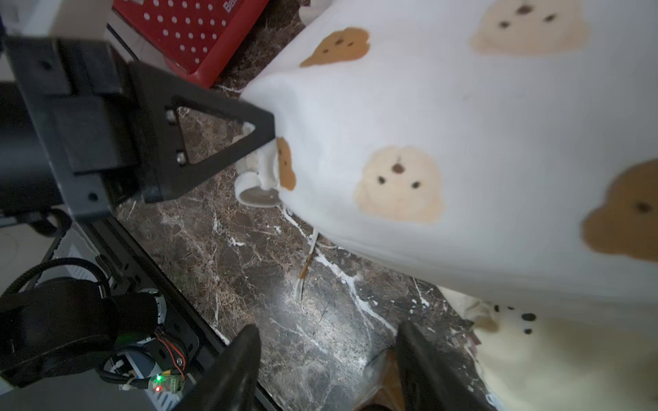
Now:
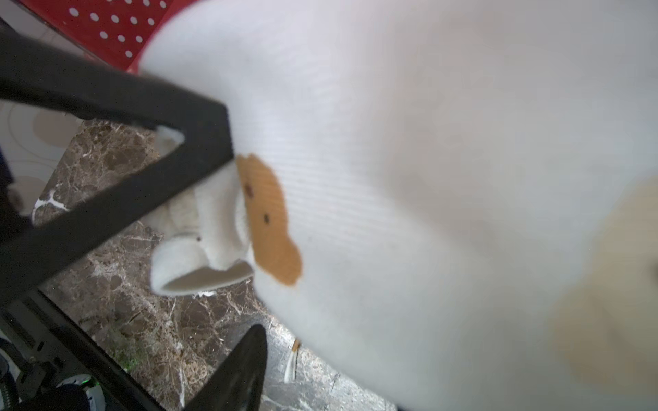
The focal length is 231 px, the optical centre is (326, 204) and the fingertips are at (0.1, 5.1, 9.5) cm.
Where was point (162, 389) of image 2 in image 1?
[203, 306]
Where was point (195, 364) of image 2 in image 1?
[227, 292]
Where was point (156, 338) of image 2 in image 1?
[201, 271]
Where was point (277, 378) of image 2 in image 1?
[283, 308]
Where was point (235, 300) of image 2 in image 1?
[258, 250]
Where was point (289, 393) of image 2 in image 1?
[290, 319]
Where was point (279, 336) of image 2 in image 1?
[287, 279]
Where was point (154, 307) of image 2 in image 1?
[202, 249]
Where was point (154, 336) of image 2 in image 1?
[200, 269]
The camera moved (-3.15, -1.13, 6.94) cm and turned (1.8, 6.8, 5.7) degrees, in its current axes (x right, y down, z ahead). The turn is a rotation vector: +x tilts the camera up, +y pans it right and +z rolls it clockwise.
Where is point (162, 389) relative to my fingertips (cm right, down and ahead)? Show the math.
Same point in image 1: (203, 306)
Lens distortion: small
Corrected for the turn = (203, 306) rotated by (-1.8, -6.8, -5.7) degrees = (175, 337)
Shift in y = 337 − 389 = -52 px
Pixels from centre = 337 − 204 = 133 px
Depth = (focal length × move down − pixels from centre × move ahead) / shift = (231 × (-1.13) − 133 × 6.94) / (-52) = (-261.03 − 923.02) / (-52) = -1184.05 / (-52) = 22.8 cm
Right of the camera ≈ -16.3 cm
Down from the camera ≈ 17.1 cm
From the fingertips = (right, down, depth) − fingertips = (-16.3, 17.1, 22.8) − (0.1, 5.1, 9.5) = (-16.4, 12.0, 13.3) cm
Between the fingers? no
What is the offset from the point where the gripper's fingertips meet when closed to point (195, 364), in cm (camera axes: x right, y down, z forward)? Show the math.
Same point in image 1: (227, 292)
Lens distortion: small
Corrected for the turn = (227, 292) rotated by (-1.8, -6.8, -5.7) degrees = (202, 318)
Shift in y = 318 − 364 = -46 px
Pixels from centre = 318 − 204 = 114 px
Depth = (focal length × move down − pixels from centre × move ahead) / shift = (231 × (-1.13) − 114 × 6.94) / (-46) = (-261.03 − 791.16) / (-46) = -1052.19 / (-46) = 22.9 cm
Right of the camera ≈ -13.1 cm
Down from the camera ≈ 14.9 cm
From the fingertips = (right, down, depth) − fingertips = (-13.1, 14.9, 22.9) − (0.1, 5.1, 9.5) = (-13.2, 9.8, 13.4) cm
Between the fingers? no
